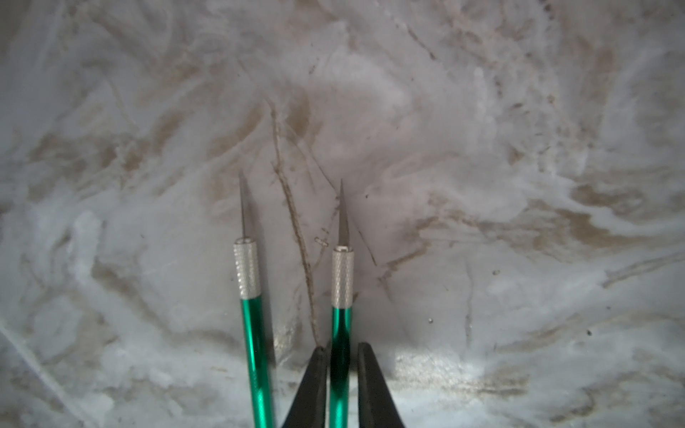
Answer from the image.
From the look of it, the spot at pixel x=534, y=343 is nine centimetres from the camera.
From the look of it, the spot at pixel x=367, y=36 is eight centimetres from the camera.
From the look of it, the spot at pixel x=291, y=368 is ten centimetres from the camera.
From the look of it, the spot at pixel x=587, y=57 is eight centimetres from the camera.
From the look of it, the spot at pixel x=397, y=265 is nine centimetres from the camera.
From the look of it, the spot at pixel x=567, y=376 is nine centimetres from the camera.
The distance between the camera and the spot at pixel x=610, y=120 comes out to eight centimetres.
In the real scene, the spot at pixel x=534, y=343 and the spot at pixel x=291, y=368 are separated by ten centimetres, point to point.
